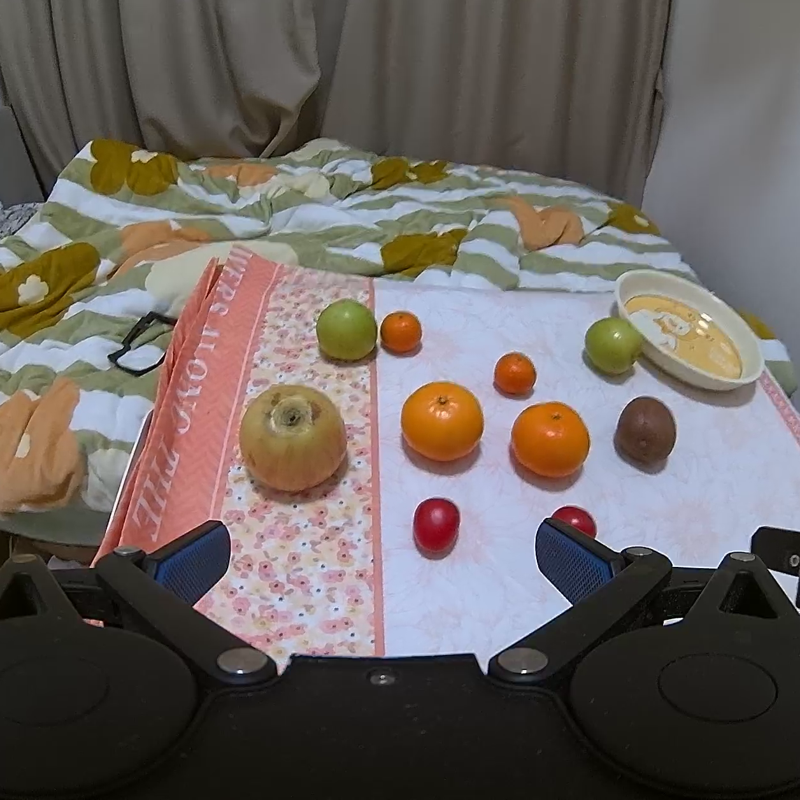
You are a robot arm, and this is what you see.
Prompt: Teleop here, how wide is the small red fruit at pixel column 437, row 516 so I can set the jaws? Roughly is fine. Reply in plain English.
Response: Edge to edge, the small red fruit at pixel column 437, row 516 spans 3 centimetres.

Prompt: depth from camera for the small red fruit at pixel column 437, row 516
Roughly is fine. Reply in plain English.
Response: By my estimate, the small red fruit at pixel column 437, row 516 is 29 centimetres from the camera.

